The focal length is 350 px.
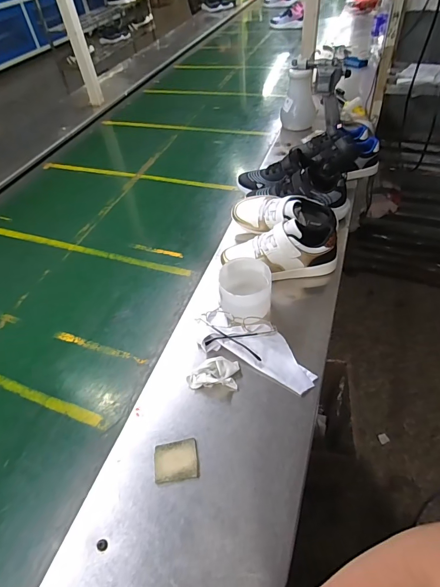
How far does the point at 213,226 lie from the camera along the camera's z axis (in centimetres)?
86.3

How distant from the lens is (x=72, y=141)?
48.12 inches

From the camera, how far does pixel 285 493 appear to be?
443 mm

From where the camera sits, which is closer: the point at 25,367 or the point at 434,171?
the point at 25,367

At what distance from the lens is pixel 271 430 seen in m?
0.501

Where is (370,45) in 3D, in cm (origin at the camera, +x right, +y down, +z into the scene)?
(63.3, -104.4, 146.1)

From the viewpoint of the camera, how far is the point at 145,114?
155.5cm

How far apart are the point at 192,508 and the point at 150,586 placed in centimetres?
8.7

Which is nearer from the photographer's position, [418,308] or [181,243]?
[181,243]

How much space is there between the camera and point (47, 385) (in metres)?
0.614

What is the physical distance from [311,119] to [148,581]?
120.3 centimetres

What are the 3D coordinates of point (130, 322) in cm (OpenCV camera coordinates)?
(-17.9, 5.7, 69.8)

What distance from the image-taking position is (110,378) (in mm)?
615

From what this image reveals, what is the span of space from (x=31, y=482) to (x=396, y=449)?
1.040m

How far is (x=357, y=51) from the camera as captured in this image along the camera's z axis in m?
1.557

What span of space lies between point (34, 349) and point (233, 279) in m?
0.404

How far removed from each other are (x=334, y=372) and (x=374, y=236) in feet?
2.828

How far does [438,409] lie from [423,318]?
0.398m

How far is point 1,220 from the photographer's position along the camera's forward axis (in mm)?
973

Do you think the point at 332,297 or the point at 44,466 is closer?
the point at 44,466

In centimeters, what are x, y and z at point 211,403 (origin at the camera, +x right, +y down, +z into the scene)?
(-1.4, 16.8, 53.8)

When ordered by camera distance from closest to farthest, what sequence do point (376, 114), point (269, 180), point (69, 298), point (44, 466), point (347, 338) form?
1. point (44, 466)
2. point (69, 298)
3. point (269, 180)
4. point (376, 114)
5. point (347, 338)

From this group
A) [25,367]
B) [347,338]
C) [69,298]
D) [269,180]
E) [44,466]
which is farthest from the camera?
[347,338]
